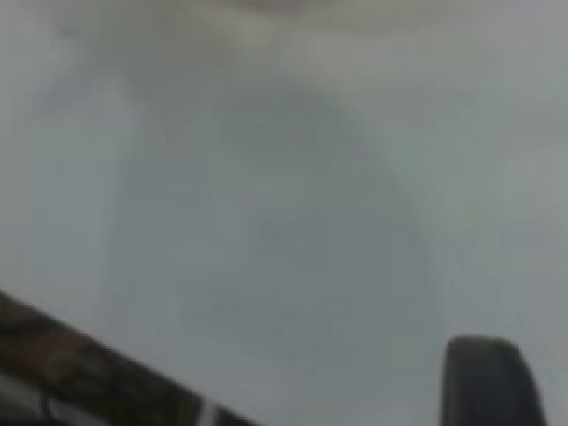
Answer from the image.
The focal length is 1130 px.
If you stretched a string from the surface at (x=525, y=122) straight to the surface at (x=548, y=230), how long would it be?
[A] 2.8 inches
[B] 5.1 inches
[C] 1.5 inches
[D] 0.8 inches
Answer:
[C]
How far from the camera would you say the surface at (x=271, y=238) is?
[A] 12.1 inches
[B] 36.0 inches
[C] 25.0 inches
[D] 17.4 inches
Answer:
[D]
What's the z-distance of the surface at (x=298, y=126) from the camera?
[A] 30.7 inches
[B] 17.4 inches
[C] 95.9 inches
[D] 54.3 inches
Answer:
[B]
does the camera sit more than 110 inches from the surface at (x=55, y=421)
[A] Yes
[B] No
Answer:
[B]
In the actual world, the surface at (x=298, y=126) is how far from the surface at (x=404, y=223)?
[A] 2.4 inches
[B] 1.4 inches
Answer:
[A]
